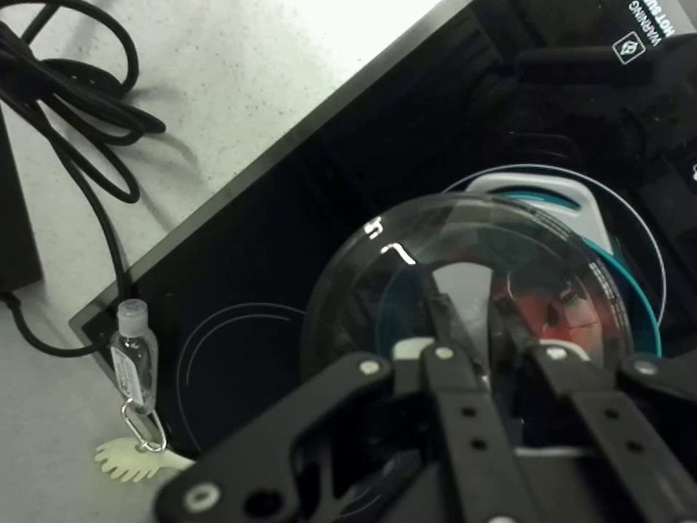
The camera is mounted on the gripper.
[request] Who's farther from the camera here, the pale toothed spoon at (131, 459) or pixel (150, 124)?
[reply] The pale toothed spoon at (131, 459)
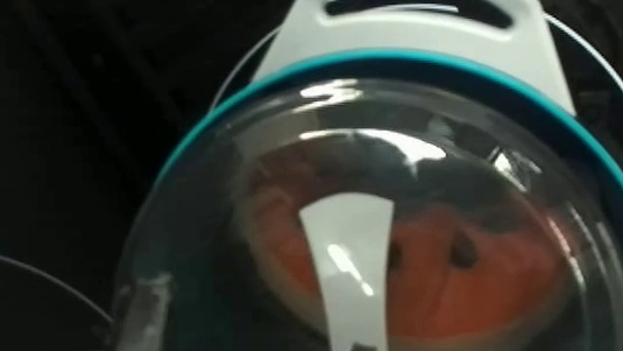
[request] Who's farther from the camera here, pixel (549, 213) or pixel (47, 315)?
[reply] Pixel (47, 315)
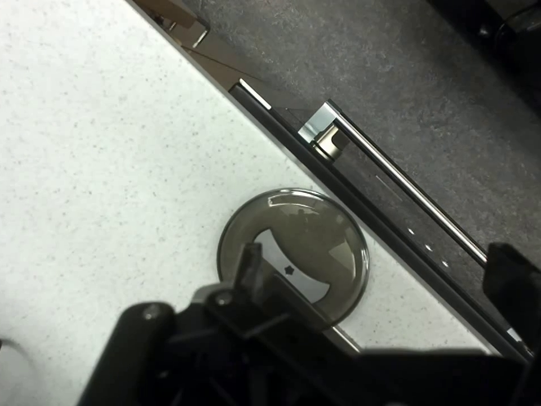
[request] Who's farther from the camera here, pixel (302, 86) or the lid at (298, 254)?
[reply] Pixel (302, 86)
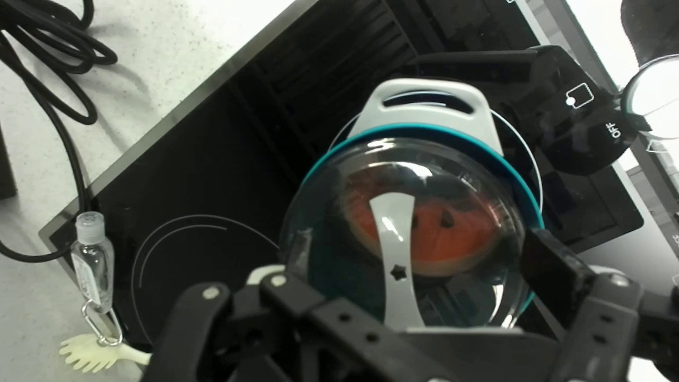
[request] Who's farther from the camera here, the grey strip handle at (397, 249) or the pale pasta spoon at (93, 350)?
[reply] The pale pasta spoon
